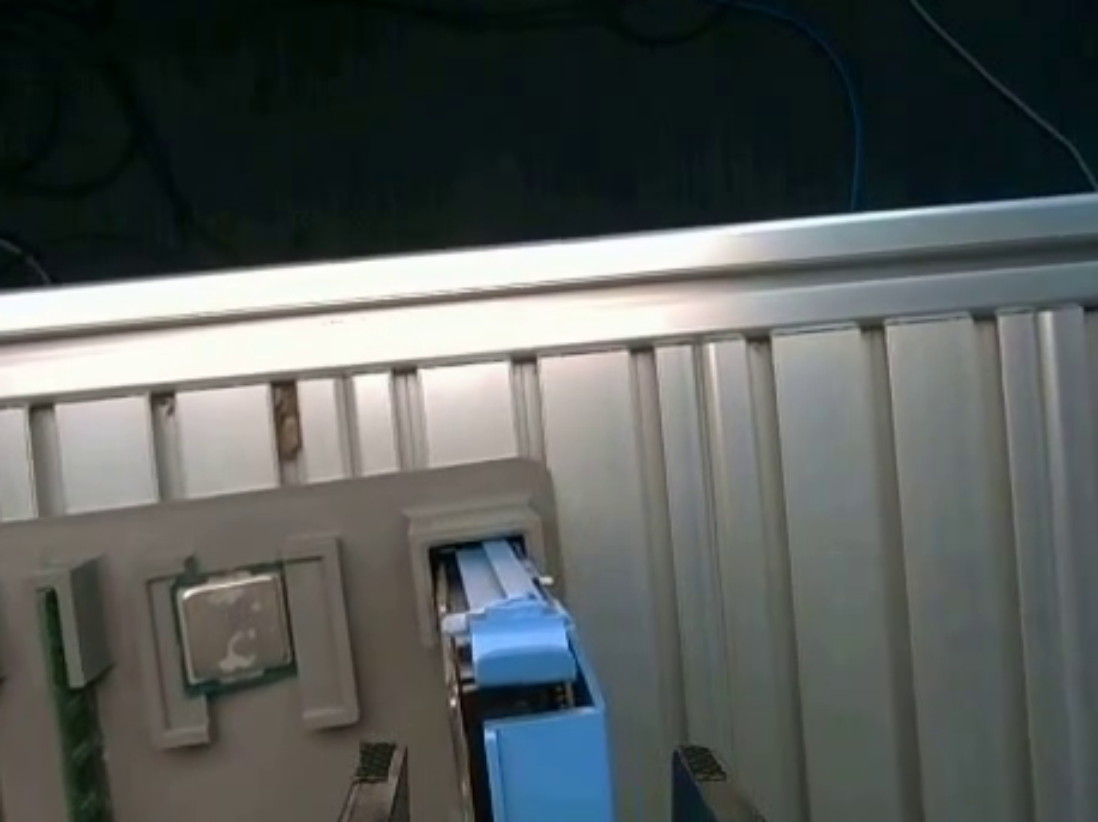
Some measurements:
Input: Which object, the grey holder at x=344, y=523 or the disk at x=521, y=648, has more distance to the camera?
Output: the grey holder
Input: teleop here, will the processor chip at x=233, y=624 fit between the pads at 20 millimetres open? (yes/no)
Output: no
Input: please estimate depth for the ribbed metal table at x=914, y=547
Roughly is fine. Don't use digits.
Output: three hundred twenty-five millimetres
